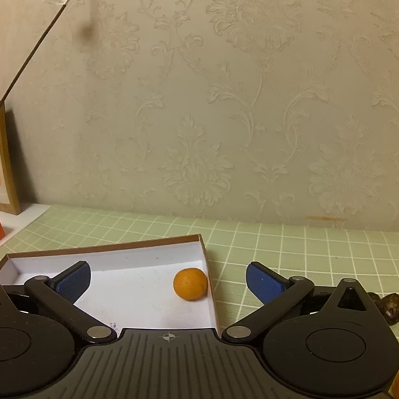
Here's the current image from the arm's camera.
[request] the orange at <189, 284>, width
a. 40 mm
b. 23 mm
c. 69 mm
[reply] a. 40 mm
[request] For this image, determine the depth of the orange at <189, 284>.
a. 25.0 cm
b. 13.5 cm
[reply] a. 25.0 cm
